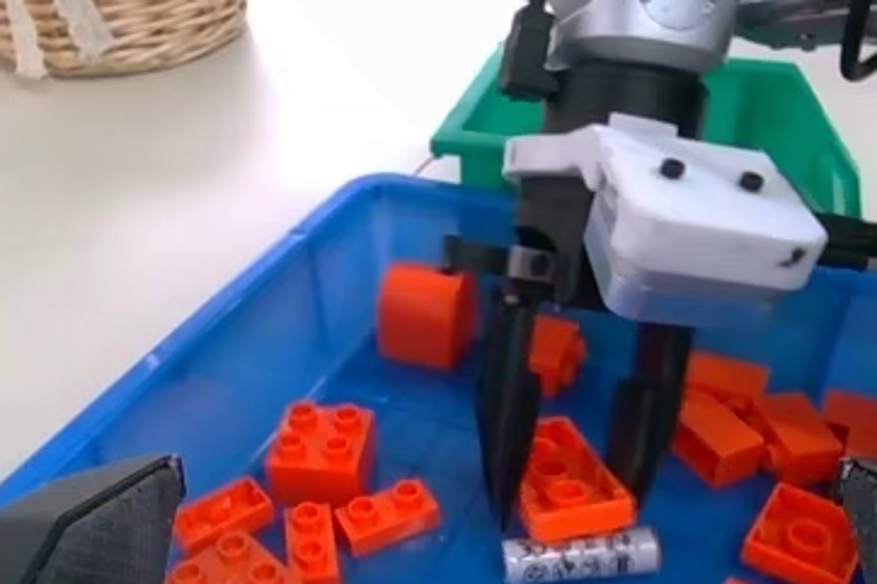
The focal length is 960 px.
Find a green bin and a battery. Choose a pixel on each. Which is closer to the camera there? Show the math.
Green bin: pixel (766, 107), depth ≈ 42.7 cm
Battery: pixel (621, 556), depth ≈ 27.5 cm
Compare the depths: 27.5 < 42.7
Closer to the camera: battery
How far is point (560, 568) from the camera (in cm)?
27.5
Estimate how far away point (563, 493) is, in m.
0.284
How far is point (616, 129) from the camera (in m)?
0.253
